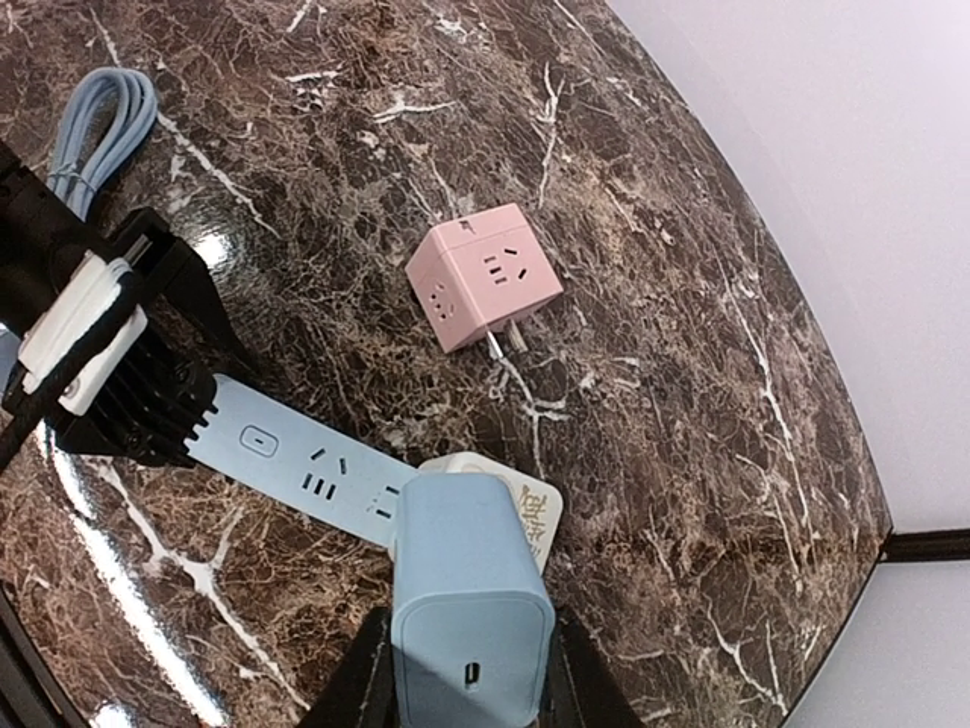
Input: Would the gripper, opening to 4 cm, be too small for the plug at [479, 272]?
a. No
b. Yes
Output: b. Yes
Input: Moving the power strip at [281, 454] toward the plug at [479, 272]: is that a move to the left or to the right in this view?
a. right
b. left
Output: a. right
Input: Looking from the plug at [479, 272] in the image, is the power strip at [281, 454] up or down?
a. down
b. up
Output: a. down
